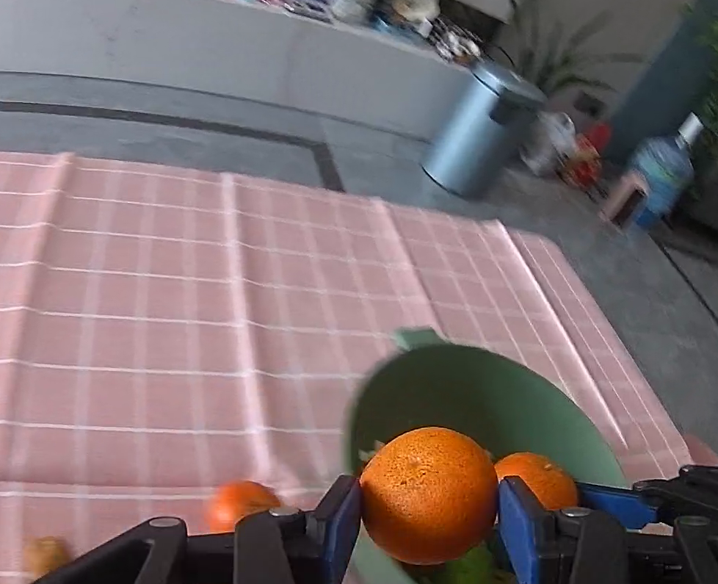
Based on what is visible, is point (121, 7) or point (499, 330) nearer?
point (499, 330)

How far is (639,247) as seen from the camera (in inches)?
81.15

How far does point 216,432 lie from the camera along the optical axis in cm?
32.6

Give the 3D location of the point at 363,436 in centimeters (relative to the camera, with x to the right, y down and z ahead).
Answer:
(0.2, 8.0, 29.6)

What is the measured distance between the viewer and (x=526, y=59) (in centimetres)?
182.0

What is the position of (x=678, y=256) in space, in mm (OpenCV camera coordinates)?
(1456, -199, 2211)

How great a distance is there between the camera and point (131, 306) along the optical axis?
0.373 m

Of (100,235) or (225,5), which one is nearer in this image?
(100,235)

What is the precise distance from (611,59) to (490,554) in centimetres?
233.8

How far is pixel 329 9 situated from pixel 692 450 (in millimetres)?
1602

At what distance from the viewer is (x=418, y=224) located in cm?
60.4

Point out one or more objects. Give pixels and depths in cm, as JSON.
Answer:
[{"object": "orange", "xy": [428, 505], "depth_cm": 12.7}, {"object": "green bowl", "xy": [485, 397], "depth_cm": 36.4}]

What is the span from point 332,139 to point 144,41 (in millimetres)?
668

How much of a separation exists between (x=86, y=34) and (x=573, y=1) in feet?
5.699

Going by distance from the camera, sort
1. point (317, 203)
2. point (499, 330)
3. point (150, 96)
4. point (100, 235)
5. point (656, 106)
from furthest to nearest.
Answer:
point (656, 106) → point (150, 96) → point (317, 203) → point (499, 330) → point (100, 235)

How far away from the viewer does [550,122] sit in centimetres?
201.3

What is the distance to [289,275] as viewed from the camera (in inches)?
18.19

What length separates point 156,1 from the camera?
4.355ft
